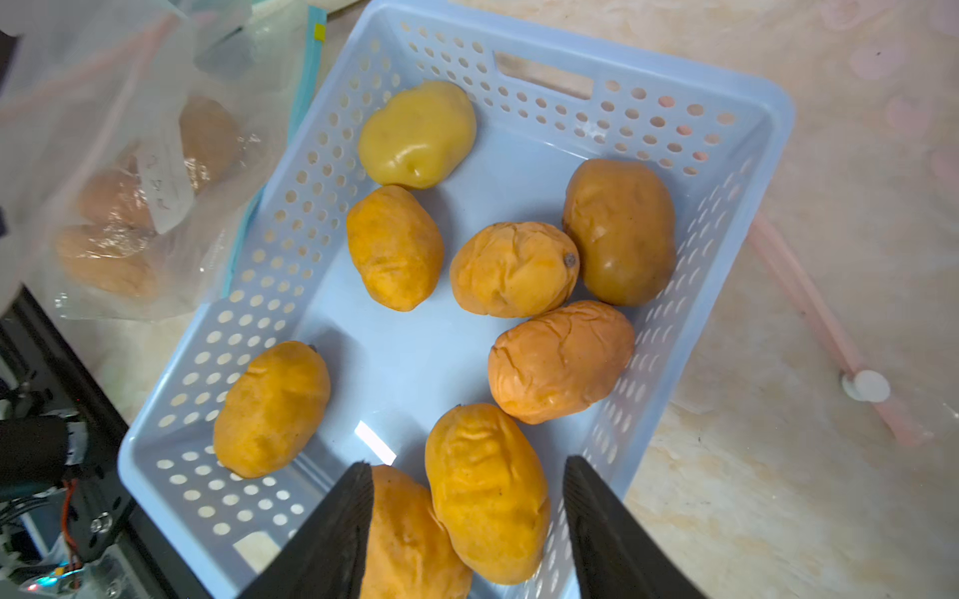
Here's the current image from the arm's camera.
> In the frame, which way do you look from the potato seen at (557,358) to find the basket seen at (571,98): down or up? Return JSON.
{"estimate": "up"}
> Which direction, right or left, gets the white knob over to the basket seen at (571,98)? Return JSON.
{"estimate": "left"}
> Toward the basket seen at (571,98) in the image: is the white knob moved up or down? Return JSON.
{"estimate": "up"}
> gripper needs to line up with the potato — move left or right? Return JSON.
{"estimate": "right"}
